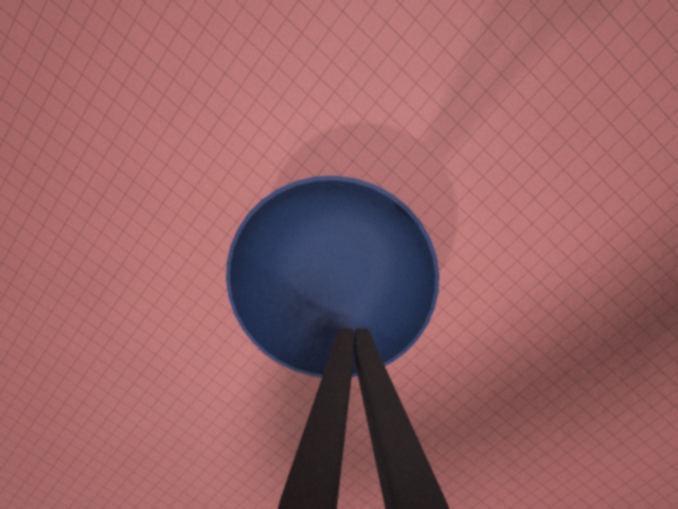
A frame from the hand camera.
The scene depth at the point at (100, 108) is 222 mm.
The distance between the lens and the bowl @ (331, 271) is 242 mm.
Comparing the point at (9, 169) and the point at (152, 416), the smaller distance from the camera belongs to the point at (9, 169).
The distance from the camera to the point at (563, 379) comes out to 261 mm.
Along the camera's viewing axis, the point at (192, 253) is 247 mm out.
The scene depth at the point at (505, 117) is 211 mm.
